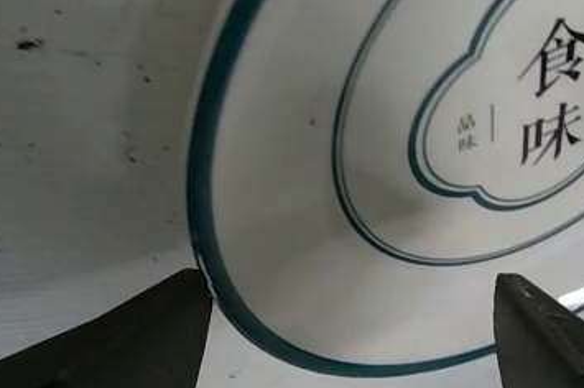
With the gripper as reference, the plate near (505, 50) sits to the right.
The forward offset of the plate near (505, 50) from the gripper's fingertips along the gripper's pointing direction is 1.4 inches.
